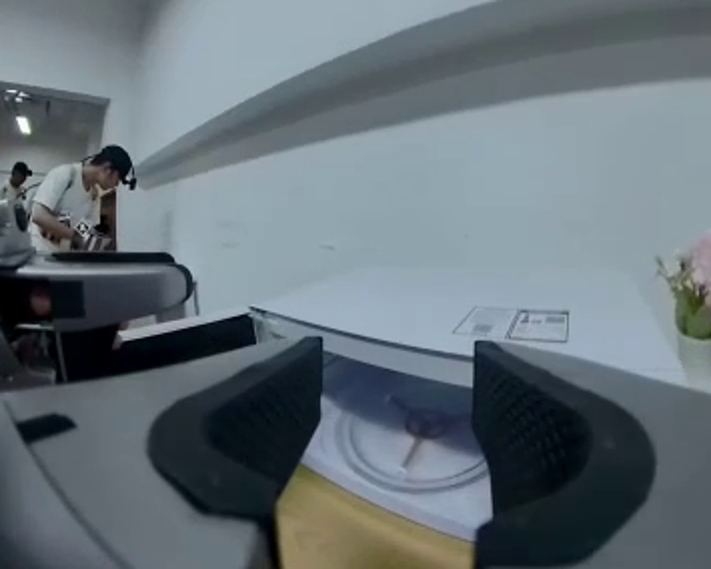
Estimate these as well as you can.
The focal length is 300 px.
Q: From where this photo was taken, how far away is the plate at [411, 455]? Use a full sentence.
A: The camera sees the plate at [411, 455] at a depth of 38.6 cm.
Q: What distance is the surface at [285, 239] from the camera at? Use a full sentence.
A: From where the picture was taken, the surface at [285, 239] is about 110.7 cm away.
Q: Where along the depth axis is the surface at [133, 107], counting from the camera? Use a full sentence.
A: Measured from the camera, the surface at [133, 107] is 201.4 cm away.
Q: How far is the surface at [241, 229] from me, looking through this camera? Use a full sentence.
A: In camera coordinates, the surface at [241, 229] has a depth of 129.7 cm.
Q: Using depth, how far is the surface at [641, 165] from the plate at [411, 455]? Use a full sentence.
A: A straight line from the surface at [641, 165] to the plate at [411, 455] would be 64.6 cm long.
Q: For this image, determine the depth of the surface at [399, 157]. Use a full sentence.
A: The range from the camera to the surface at [399, 157] is 74.0 cm.
Q: How far back from the lens is the surface at [397, 459]? Use a full sentence.
A: From the viewpoint of this photo, the surface at [397, 459] is 38.3 cm away.
